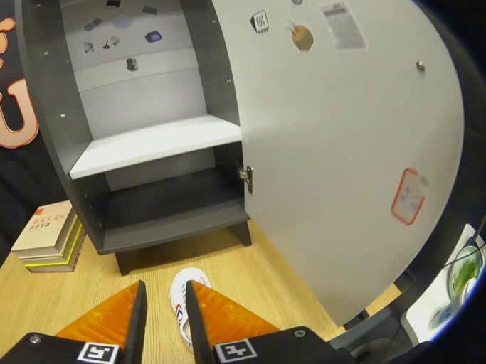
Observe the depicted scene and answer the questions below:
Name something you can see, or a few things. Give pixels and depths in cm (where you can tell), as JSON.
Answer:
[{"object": "white shoe", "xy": [191, 274]}, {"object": "wooden table", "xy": [24, 307]}, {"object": "white shelf", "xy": [153, 145], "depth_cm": 39.8}, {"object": "dark grey shoe cabinet", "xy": [45, 64]}]

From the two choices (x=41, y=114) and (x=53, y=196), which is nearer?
(x=41, y=114)

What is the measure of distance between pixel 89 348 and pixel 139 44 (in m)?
0.680

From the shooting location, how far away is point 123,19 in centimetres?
41.8

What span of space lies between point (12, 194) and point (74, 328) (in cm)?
94.2

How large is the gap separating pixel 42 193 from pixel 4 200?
0.196m

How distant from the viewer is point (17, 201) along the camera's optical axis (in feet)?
1.926

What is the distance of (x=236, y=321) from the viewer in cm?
9.4

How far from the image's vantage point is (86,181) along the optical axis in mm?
413

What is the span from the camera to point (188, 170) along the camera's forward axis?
0.723 meters

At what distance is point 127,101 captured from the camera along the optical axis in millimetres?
522

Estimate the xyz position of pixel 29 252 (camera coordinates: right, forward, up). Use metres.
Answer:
(-0.480, 0.348, -0.198)

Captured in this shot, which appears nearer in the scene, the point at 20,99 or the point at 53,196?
the point at 20,99

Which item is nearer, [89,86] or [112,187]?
[89,86]

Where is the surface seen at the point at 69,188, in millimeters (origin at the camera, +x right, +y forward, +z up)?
(-287, 311, -10)

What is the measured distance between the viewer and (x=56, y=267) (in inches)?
15.90

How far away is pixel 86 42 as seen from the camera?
0.399 meters

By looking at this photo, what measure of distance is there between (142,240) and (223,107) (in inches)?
15.36
